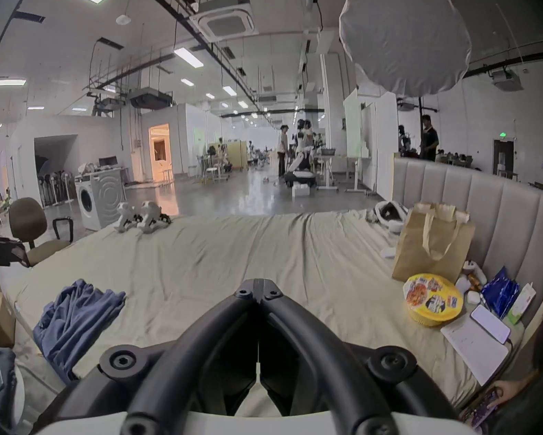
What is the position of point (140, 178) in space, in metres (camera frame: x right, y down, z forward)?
(-5.280, -1.493, 6.579)

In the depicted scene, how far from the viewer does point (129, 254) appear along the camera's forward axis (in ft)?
2.432

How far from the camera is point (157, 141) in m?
6.624

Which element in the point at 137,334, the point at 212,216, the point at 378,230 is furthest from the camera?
the point at 212,216

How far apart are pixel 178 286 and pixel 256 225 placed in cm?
57.3

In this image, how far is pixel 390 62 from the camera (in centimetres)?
78.8

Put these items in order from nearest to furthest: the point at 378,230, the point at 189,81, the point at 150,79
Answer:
the point at 378,230 → the point at 150,79 → the point at 189,81

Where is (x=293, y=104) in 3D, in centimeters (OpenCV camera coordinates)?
(96.2, -455.4, 701.6)

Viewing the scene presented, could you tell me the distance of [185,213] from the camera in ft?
10.031

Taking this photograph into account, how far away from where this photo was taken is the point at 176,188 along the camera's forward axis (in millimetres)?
5259

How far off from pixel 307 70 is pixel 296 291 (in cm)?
795.7

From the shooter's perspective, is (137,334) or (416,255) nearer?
(137,334)

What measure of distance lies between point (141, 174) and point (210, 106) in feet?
13.163

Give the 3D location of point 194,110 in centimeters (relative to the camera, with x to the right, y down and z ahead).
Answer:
(-300.1, -417.6, 648.9)

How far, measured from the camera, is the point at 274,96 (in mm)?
7001

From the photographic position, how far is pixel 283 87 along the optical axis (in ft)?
22.378

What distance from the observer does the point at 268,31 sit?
175.72 inches

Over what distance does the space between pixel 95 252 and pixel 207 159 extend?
623.9 centimetres

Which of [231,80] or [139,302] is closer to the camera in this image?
[139,302]

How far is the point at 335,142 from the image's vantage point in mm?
5578

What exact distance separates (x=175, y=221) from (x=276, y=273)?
845 mm

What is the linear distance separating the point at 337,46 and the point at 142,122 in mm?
7942
